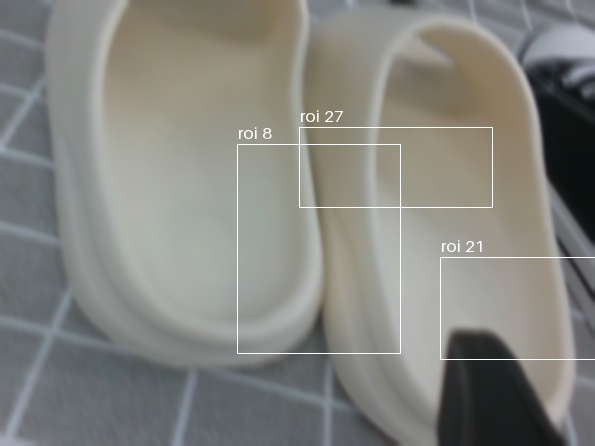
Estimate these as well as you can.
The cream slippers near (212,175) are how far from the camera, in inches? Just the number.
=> 11.3
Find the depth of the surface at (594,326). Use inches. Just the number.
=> 12.8
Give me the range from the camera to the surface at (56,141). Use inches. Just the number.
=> 10.9
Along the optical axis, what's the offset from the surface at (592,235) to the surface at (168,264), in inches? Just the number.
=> -3.3
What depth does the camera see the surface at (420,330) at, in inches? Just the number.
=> 10.5
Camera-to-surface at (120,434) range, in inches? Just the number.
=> 8.6
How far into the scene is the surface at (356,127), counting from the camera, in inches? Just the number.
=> 11.0
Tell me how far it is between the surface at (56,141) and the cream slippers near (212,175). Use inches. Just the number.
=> 2.4
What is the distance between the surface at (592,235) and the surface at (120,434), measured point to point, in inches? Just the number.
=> 9.0
